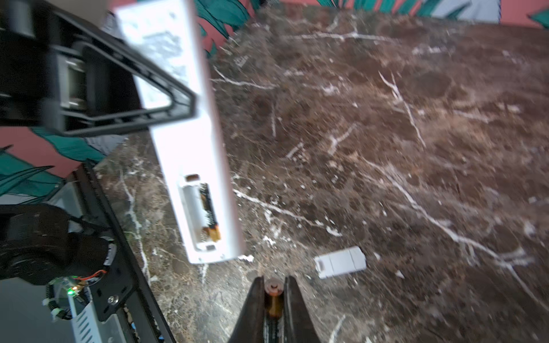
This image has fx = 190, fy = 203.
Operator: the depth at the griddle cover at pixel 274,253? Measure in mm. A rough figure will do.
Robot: can't see any griddle cover
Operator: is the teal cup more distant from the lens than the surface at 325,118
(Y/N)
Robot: no teal cup in this image
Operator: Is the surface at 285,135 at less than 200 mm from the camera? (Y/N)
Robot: N
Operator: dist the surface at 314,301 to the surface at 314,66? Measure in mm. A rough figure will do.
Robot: 423
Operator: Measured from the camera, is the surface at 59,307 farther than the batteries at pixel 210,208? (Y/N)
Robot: Y
